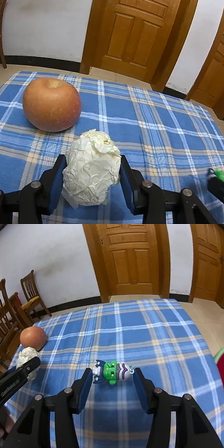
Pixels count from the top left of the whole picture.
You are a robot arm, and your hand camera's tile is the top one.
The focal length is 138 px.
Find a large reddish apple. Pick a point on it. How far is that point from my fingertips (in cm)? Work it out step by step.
Where the fingertips would meet: pixel (93, 159), depth ≈ 13.1 cm
Large reddish apple: pixel (51, 105), depth ≈ 14.3 cm
Ahead = object depth − fingertip depth = 14.3 − 13.1 = 1.2 cm
Right of the fingertips ≈ -4.5 cm
Down from the fingertips ≈ -5.4 cm
Straight-line distance = √(ahead² + right² + down²) = √(1.2² + (-4.5)² + (-5.4)²) = 7.1 cm
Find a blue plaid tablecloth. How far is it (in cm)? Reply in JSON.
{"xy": [162, 131], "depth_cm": 21.5}
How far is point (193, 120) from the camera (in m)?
0.26
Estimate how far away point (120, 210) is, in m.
0.12
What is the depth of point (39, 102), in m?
0.14
